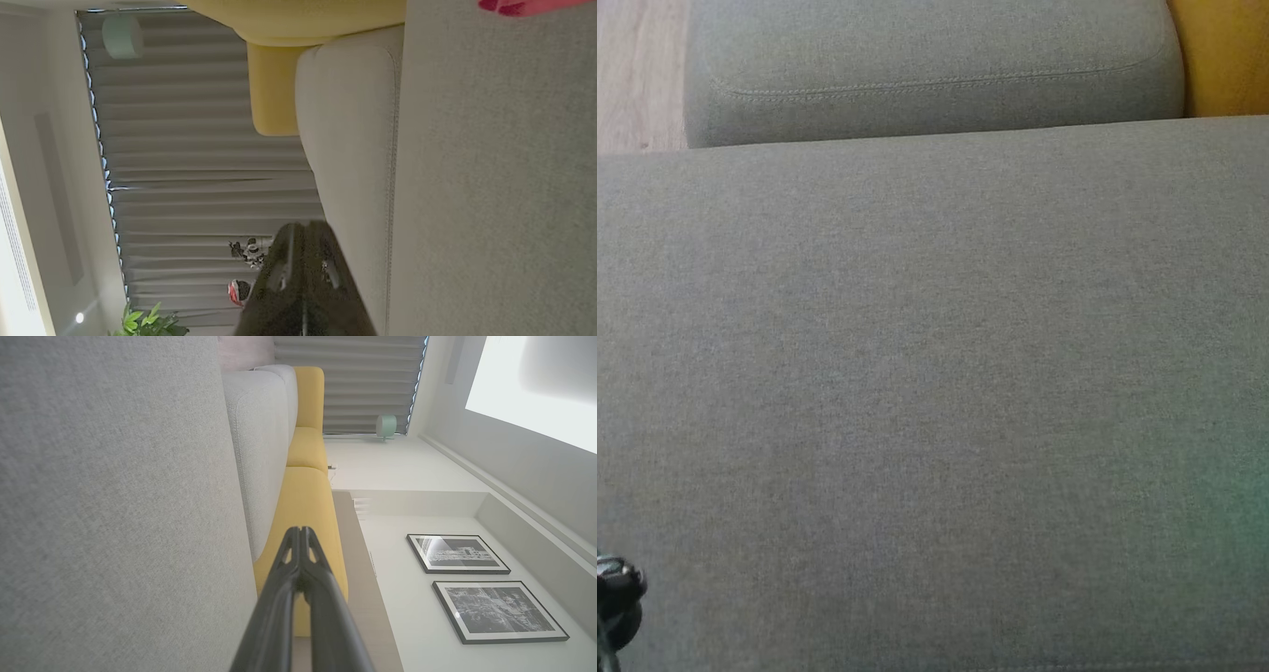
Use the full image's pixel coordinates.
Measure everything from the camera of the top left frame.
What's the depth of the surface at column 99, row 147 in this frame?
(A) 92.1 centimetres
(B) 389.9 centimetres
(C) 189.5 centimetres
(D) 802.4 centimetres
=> B
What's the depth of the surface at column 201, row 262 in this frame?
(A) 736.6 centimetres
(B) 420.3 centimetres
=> B
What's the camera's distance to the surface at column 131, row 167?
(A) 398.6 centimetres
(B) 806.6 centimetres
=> A
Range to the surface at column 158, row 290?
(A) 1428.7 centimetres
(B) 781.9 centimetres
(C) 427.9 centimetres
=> C
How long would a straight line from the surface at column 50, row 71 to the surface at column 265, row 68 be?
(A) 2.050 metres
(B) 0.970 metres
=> A
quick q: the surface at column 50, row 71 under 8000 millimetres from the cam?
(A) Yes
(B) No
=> A
